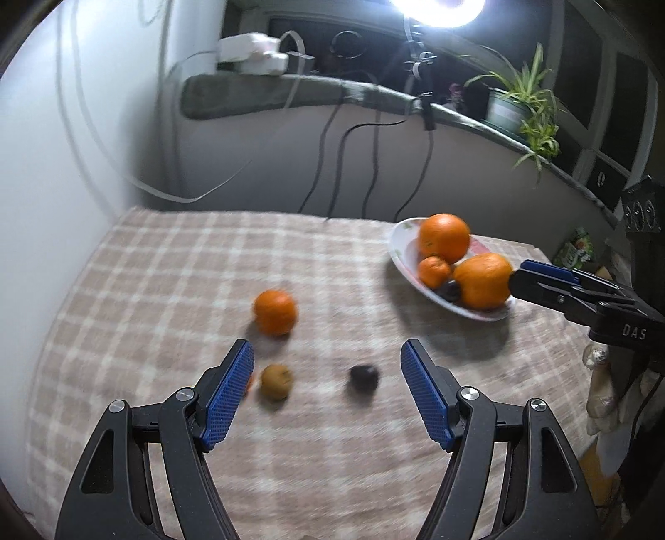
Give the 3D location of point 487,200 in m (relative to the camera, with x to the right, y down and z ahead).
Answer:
(0.381, -0.182, 0.507)

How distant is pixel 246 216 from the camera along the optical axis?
0.332m

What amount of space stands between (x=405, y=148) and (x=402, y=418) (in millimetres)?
448

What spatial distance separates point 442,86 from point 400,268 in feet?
3.816

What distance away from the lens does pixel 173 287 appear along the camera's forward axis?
8.92 inches

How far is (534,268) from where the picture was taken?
6.70 inches

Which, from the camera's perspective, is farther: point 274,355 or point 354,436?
point 274,355

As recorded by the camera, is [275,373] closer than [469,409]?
No

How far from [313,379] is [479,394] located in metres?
0.141

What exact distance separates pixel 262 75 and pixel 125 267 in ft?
1.179

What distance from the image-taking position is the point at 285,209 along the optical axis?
504mm

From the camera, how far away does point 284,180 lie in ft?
1.509

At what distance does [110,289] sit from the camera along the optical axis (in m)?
0.204

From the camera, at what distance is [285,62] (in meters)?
0.303

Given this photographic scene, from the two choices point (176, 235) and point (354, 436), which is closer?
point (354, 436)

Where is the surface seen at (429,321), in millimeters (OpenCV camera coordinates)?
(106, 47, 250)

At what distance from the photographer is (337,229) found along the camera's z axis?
1.126 feet

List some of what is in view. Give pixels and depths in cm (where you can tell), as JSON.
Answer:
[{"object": "dark plum", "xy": [363, 377], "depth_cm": 17.8}, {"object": "checked cloth", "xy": [174, 266], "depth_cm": 24.7}, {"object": "potted plant", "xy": [523, 108]}, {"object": "white flowered plate", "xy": [401, 245], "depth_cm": 29.8}, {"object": "brown kiwi", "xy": [276, 381], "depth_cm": 16.5}, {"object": "bright lamp", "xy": [437, 10]}]
